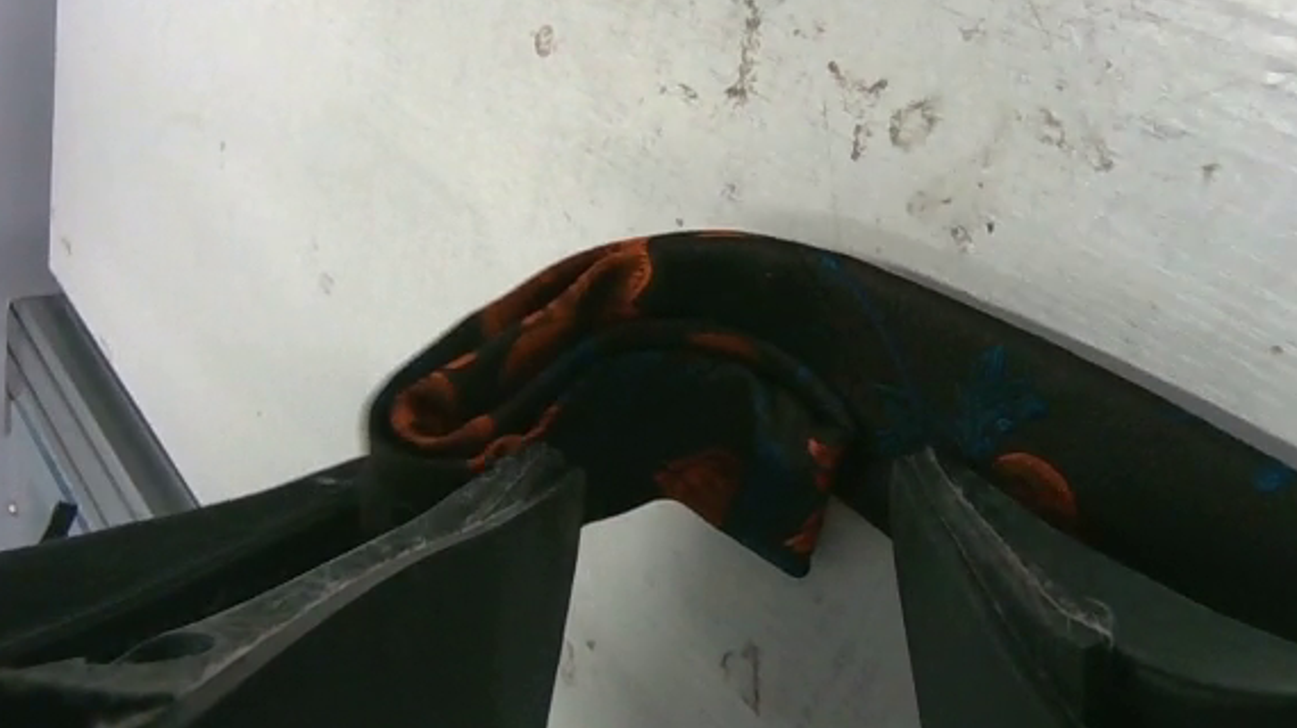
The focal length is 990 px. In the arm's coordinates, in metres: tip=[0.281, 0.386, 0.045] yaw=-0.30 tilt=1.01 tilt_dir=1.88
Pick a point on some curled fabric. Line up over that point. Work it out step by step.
Curled fabric: at (733, 367)
Going straight down, the gripper lands at: (809, 446)
Gap right in the image ≈ -0.011 m
Gap up in the image ≈ 0.012 m
Image right, in the arm's axes = (cos(yaw), sin(yaw)) = (cos(-0.30), sin(-0.30)) = (0.955, -0.296)
Image up, in the arm's axes = (-sin(yaw), cos(yaw)) = (0.296, 0.955)
Move = gap right × image right + gap up × image up = -0.011 × (0.955, -0.296) + 0.012 × (0.296, 0.955) = (-0.007, 0.015) m
New position = tip + move = (0.281, 0.386) + (-0.007, 0.015) = (0.274, 0.401) m
Length of the move = √((-0.007)² + 0.015²) = 0.017 m
Lined up before the move (within 0.02 m)? 0.017 < 0.02, so yes
